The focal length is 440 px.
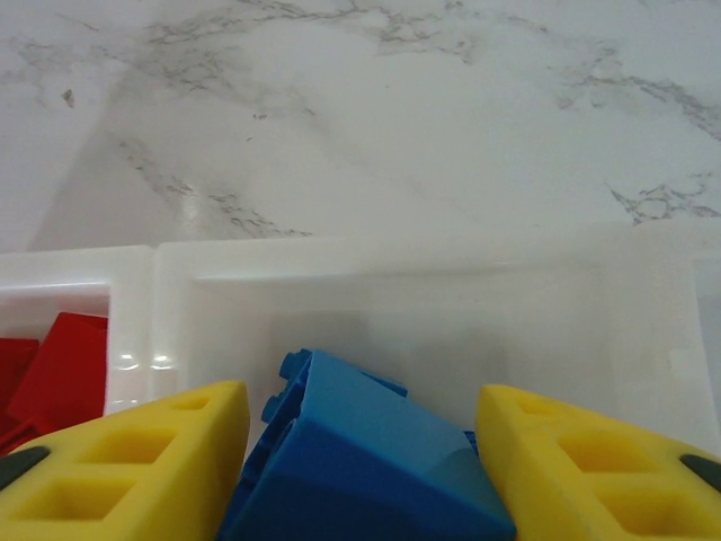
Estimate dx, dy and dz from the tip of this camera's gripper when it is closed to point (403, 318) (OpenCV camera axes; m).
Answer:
(0.017, -0.009, 0.086)

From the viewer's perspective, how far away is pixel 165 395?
0.347ft

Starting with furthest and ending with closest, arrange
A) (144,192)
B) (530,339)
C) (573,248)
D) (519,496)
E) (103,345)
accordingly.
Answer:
1. (144,192)
2. (530,339)
3. (103,345)
4. (573,248)
5. (519,496)

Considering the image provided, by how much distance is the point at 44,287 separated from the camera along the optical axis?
0.114m

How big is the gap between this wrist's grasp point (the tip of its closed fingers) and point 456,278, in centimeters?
4.0

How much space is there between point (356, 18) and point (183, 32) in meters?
0.086

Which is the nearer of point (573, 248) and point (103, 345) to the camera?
point (573, 248)

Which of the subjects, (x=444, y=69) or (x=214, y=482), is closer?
(x=214, y=482)

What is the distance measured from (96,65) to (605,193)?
246 mm

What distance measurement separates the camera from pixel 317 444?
63 mm

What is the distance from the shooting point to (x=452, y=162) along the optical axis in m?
0.196

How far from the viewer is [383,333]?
18.1 cm

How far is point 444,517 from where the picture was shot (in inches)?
2.55

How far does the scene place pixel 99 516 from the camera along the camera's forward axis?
60 millimetres

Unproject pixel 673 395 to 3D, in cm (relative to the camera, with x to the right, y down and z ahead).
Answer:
(7.2, 2.9, 10.0)

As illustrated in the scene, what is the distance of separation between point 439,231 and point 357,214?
36mm

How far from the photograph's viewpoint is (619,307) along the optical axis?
0.105 meters

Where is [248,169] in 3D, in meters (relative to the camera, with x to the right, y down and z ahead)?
(-0.050, -0.045, 0.200)

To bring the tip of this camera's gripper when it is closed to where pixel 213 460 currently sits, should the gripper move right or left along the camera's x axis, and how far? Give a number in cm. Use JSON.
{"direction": "left", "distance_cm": 2.6}

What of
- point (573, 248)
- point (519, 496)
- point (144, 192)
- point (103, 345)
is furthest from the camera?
point (144, 192)

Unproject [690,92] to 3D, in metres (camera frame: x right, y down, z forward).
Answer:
(0.150, -0.079, 0.198)

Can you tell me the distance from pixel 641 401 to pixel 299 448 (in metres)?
0.082

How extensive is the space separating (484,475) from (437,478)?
22 mm

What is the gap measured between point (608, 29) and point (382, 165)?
0.414 ft

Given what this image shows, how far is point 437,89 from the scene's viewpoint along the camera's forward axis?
8.01 inches

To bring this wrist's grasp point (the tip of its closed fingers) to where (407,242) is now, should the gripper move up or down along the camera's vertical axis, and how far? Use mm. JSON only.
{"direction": "up", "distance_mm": 36}

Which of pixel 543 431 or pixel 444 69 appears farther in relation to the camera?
pixel 444 69
